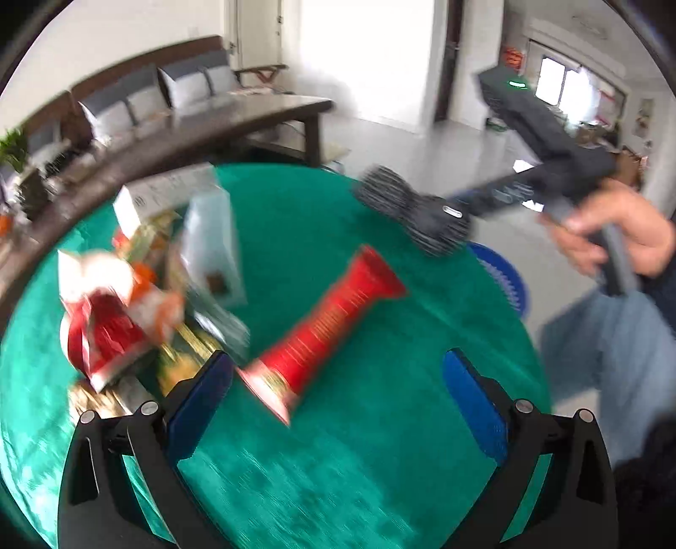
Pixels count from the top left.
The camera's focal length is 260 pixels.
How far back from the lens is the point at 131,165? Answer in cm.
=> Approx. 34.5 cm.
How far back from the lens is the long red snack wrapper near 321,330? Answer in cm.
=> Approx. 14.4 cm.
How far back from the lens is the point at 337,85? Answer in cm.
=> Approx. 202.1 cm.
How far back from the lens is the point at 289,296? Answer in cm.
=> Approx. 19.1 cm.
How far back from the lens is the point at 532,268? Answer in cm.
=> Approx. 90.7 cm.
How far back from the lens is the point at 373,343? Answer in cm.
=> Approx. 16.7 cm.
